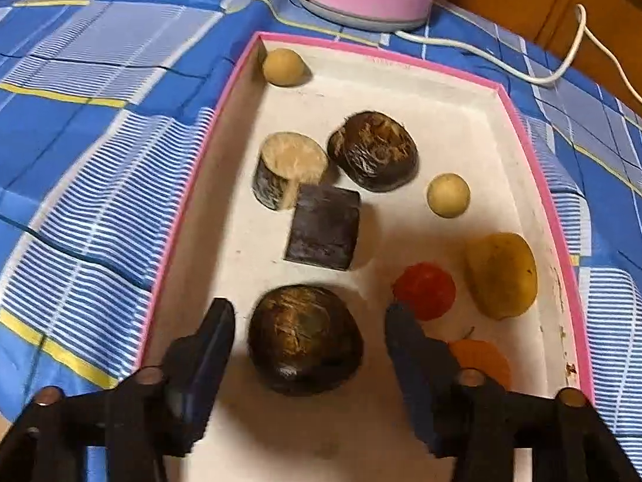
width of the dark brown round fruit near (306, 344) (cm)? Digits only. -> 4.2
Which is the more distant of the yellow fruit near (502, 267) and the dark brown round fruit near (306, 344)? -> yellow fruit
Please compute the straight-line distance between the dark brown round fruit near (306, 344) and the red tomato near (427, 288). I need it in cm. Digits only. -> 5.7
